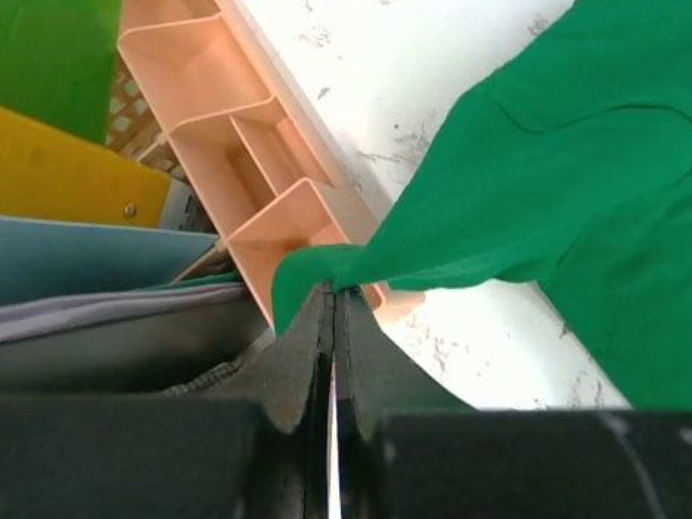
depth order the spot at pixel (45,383) vs the spot at pixel (55,71) - farther = The spot at pixel (55,71).
camera depth of the spot at pixel (623,220) = 33 centimetres.
est. distance the spot at pixel (273,350) to the spot at pixel (45,383) = 16 centimetres.
sensor-to-spot at pixel (181,89) distance = 38 centimetres.
the spot at pixel (470,33) z-depth = 38 centimetres.
camera range to the spot at pixel (273,350) = 10 centimetres.
viewer distance to the spot at pixel (348,346) = 10 centimetres.
line length the spot at pixel (623,220) to the spot at pixel (470,33) = 16 centimetres.
